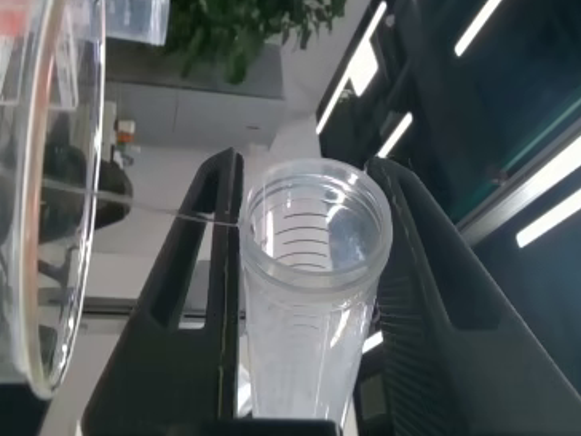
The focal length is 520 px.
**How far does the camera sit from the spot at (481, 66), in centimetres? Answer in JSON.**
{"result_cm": 428.2}

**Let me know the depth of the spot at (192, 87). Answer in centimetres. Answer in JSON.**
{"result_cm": 324.5}

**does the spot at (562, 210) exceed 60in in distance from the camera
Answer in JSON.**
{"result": true}

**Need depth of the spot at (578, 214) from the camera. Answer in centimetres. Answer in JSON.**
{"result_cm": 358.2}

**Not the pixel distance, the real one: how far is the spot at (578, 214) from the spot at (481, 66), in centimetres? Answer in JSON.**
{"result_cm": 146.0}

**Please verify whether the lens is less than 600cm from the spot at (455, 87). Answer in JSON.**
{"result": true}

